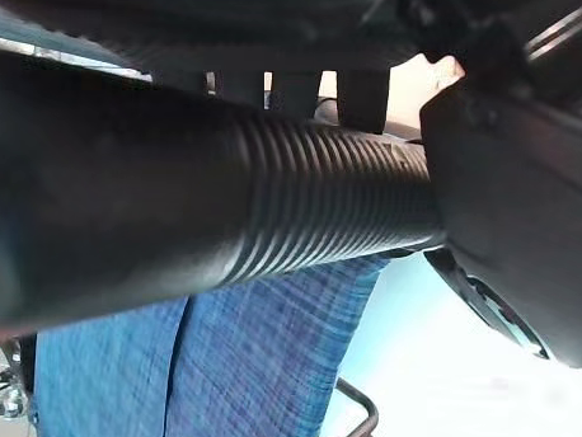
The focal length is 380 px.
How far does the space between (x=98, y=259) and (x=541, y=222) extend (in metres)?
0.071

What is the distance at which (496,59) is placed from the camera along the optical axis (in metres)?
0.062

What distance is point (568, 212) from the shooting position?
6.4 cm

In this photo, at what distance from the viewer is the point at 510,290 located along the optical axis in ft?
0.269

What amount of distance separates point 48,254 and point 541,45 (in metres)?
0.074

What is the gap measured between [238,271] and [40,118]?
0.115 ft

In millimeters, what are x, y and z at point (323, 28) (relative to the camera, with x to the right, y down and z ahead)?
(5, -30, 61)

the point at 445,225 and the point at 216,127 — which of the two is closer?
the point at 216,127

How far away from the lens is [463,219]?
0.268ft

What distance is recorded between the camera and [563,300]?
2.89 inches

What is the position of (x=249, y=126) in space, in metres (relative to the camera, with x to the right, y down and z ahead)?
(-0.007, -0.015, 0.063)

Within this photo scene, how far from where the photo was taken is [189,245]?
0.178 ft

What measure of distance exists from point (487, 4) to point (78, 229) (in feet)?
0.215

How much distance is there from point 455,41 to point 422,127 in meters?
0.018

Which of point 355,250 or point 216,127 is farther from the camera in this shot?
point 355,250

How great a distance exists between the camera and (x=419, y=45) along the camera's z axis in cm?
6.8

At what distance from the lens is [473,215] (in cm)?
7.9

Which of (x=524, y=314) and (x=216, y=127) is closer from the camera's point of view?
(x=216, y=127)

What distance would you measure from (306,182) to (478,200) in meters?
0.036

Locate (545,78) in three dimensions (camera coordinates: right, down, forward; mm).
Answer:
(39, -21, 59)

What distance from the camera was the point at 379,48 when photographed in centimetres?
7.0
